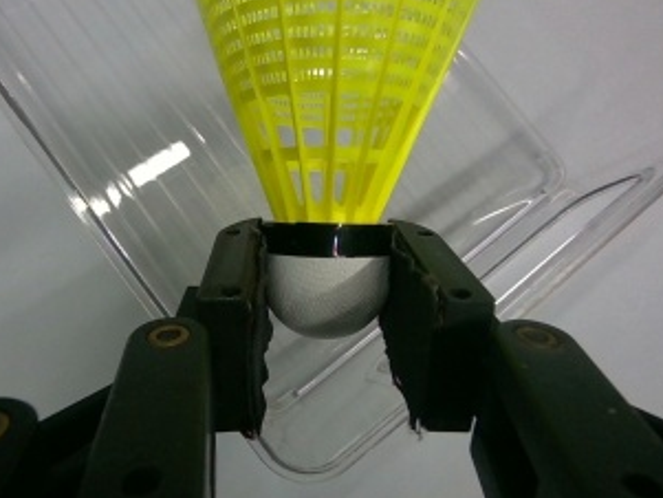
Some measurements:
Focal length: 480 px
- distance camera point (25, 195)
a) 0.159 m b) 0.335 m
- a
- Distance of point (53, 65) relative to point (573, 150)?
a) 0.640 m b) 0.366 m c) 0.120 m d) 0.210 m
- d
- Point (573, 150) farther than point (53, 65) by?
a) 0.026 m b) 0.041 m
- b
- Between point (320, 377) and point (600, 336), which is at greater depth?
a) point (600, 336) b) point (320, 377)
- a
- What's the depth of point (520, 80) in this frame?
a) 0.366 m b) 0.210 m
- b
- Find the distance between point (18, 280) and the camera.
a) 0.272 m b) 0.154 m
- b
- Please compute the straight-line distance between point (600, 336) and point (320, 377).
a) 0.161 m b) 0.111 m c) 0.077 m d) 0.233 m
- b
